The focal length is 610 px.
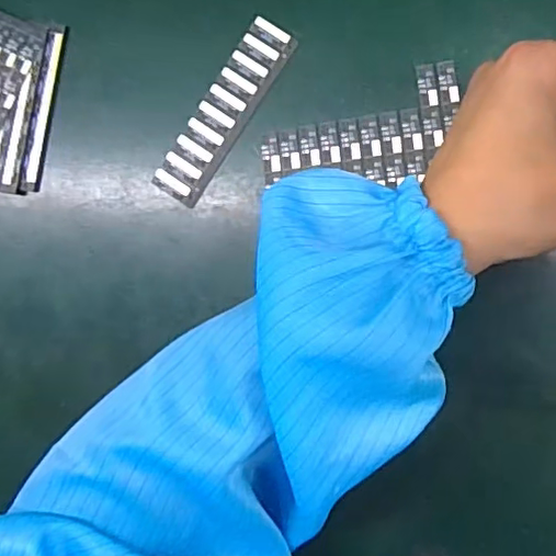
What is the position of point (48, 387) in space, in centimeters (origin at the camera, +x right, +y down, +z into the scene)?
(-11.3, 5.3, 35.2)

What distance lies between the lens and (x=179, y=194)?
32.3cm

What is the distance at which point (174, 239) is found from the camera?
328 millimetres

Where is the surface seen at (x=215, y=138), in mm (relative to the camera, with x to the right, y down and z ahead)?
(-30, -72, 315)

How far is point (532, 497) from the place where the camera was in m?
0.278

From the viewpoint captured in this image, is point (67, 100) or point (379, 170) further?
point (67, 100)

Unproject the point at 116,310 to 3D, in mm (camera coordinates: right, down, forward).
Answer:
(-79, 14, 340)

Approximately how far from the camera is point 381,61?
287 mm

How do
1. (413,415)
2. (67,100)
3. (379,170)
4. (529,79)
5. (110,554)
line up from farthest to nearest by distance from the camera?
(67,100)
(379,170)
(110,554)
(413,415)
(529,79)

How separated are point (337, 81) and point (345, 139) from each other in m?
0.030

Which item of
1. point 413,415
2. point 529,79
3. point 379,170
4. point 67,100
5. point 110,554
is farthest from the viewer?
point 67,100

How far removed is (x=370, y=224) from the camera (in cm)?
22.5

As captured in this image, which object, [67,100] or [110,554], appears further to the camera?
[67,100]

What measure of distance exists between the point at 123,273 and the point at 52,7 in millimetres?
150

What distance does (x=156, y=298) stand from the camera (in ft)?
1.096

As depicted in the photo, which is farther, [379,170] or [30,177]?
[30,177]

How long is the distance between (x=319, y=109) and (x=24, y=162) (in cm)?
16.2

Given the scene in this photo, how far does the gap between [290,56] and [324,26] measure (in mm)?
23

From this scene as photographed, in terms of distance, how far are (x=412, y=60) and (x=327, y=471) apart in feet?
0.613

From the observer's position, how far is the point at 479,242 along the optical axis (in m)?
0.208

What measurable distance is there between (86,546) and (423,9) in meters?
0.266

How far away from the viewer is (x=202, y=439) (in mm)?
240

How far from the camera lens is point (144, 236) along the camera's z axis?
1.089 feet
